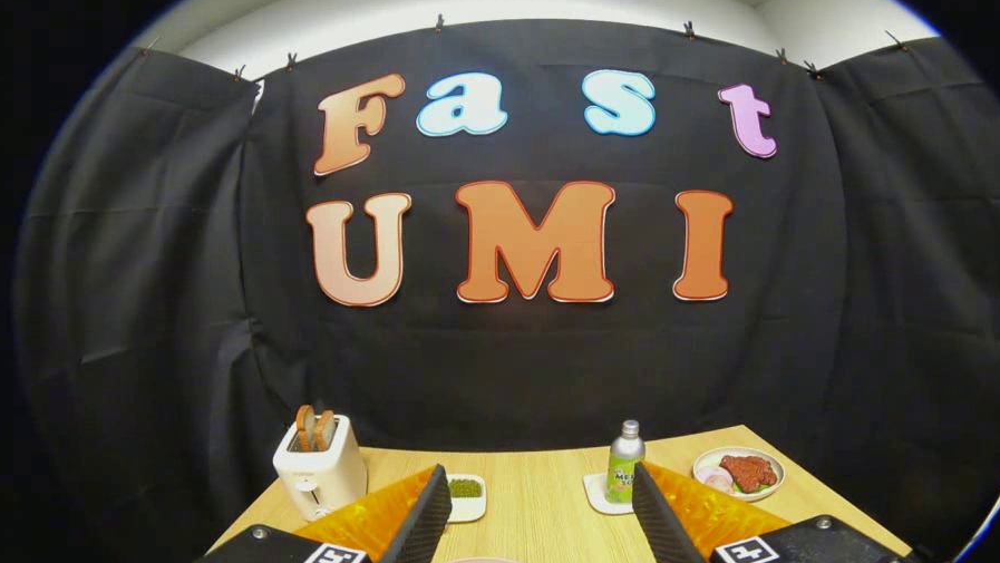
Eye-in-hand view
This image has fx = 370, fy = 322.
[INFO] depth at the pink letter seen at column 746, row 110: 711 millimeters
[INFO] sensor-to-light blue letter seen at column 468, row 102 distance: 697 millimeters
